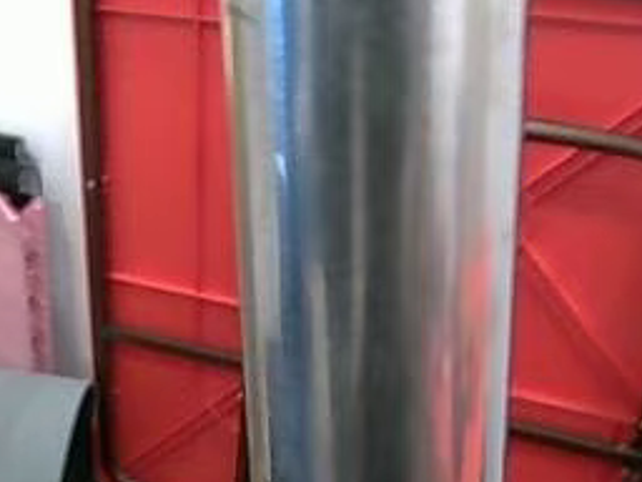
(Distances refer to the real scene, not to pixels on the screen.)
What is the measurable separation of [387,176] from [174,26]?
92.3 centimetres

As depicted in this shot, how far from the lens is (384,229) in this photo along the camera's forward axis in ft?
0.392

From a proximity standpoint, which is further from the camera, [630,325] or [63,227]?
[63,227]

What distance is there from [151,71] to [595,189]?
44.0 cm

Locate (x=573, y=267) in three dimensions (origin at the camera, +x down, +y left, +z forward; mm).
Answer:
(26, -224, 930)

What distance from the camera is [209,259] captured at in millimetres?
1069

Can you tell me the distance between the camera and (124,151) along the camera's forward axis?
106.5cm

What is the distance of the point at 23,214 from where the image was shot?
1.150 metres

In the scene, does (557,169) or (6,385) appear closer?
(557,169)

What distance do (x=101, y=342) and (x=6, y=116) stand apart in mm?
288

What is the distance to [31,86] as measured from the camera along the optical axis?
1.167m

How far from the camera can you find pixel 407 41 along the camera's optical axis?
0.370 feet

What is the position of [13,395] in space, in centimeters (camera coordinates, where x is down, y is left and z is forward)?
(16.8, 33.4, 108.0)

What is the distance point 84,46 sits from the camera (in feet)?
3.372

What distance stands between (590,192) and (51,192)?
2.035 feet

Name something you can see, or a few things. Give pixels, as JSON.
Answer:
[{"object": "pole", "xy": [374, 254]}]

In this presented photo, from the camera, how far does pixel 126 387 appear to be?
1.156m
